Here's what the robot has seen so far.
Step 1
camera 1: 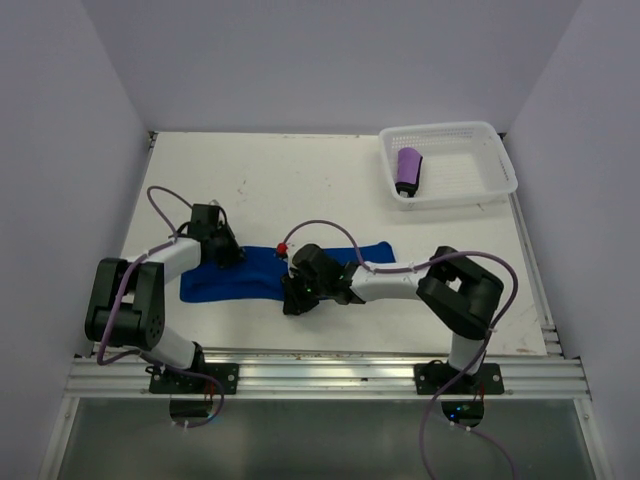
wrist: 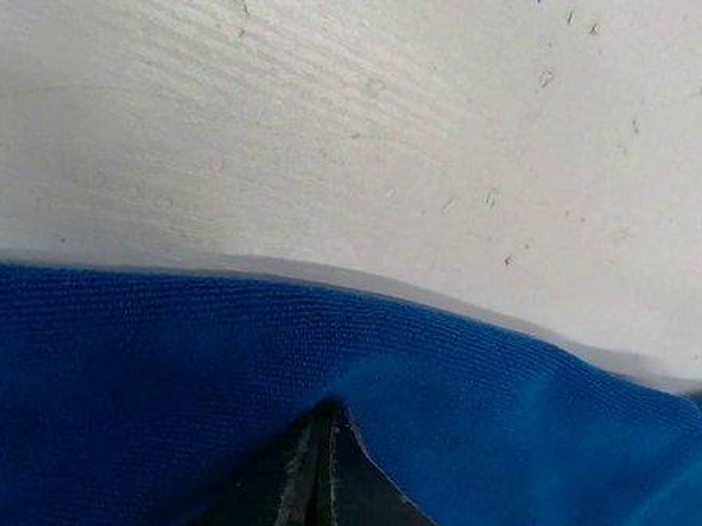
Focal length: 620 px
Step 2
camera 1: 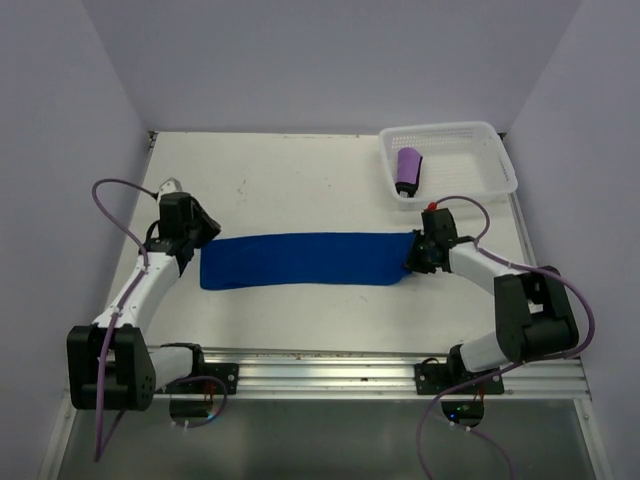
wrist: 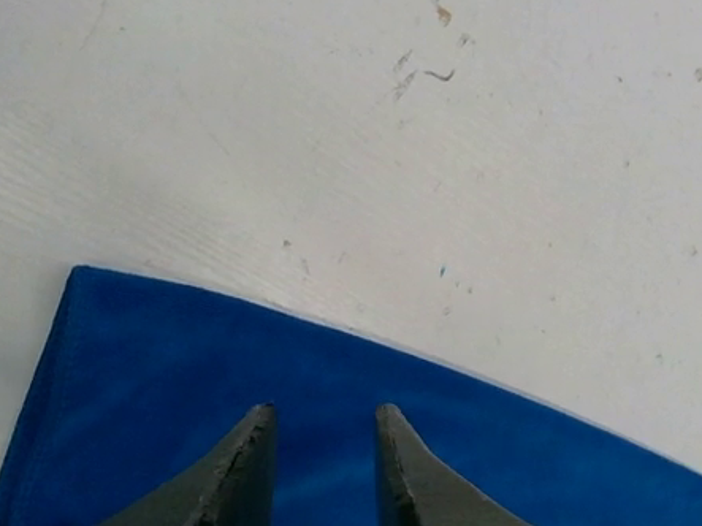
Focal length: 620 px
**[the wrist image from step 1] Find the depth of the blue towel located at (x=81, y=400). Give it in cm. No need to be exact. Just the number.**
12

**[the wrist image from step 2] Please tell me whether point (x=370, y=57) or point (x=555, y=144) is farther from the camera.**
point (x=555, y=144)

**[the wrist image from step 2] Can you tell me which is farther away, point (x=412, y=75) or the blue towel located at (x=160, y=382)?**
point (x=412, y=75)

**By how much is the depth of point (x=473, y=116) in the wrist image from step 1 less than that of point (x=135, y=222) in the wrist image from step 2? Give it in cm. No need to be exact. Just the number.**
9

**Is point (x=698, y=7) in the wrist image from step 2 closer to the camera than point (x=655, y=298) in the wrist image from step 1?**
No.

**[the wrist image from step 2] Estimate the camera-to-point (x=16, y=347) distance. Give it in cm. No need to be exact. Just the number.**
22

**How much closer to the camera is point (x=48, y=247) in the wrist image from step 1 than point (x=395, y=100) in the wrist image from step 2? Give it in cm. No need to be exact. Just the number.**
17

